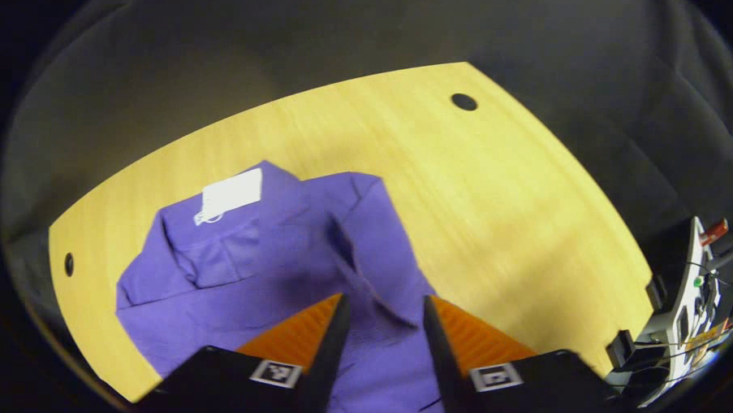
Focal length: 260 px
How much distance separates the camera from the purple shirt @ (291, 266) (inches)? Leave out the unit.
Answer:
10.7
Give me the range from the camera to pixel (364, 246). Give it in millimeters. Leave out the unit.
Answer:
308
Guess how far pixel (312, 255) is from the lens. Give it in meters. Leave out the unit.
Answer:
0.286
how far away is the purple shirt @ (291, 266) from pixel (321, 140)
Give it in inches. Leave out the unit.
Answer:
8.3
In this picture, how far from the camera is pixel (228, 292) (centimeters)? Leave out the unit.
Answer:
23.0
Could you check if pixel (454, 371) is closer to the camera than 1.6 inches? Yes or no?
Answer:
No.
